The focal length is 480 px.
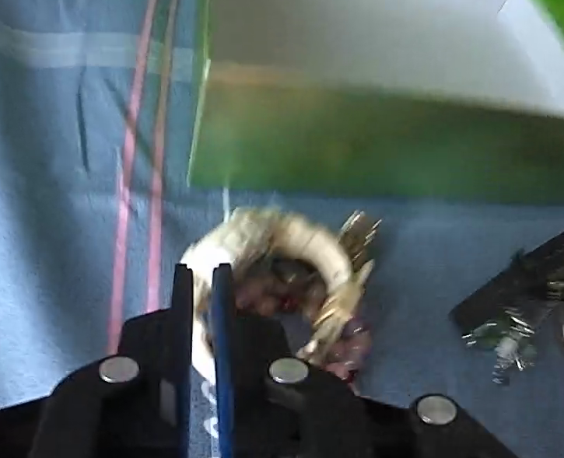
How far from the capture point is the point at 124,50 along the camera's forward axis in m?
0.241

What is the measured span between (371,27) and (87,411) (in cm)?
30.2

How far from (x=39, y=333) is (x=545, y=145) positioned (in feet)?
0.774

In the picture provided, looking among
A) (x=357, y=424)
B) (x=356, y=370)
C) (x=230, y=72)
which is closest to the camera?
(x=357, y=424)

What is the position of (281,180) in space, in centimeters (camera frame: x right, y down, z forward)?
(0.0, -2.1, 21.2)

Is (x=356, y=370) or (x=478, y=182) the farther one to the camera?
(x=478, y=182)

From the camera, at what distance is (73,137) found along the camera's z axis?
0.208 m

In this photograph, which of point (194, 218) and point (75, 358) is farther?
point (194, 218)

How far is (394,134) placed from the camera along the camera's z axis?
187 mm

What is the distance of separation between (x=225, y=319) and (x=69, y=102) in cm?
17.3

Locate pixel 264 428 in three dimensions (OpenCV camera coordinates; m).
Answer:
(-0.002, 0.034, 0.076)

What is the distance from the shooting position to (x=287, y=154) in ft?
0.637

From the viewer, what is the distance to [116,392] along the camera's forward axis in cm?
7.4

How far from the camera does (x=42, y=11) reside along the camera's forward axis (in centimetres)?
24.5

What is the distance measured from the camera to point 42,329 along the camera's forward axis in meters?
0.163

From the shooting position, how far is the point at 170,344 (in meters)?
0.090

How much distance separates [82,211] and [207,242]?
0.065 metres

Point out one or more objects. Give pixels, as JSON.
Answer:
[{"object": "pale woven bangle", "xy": [277, 242]}]
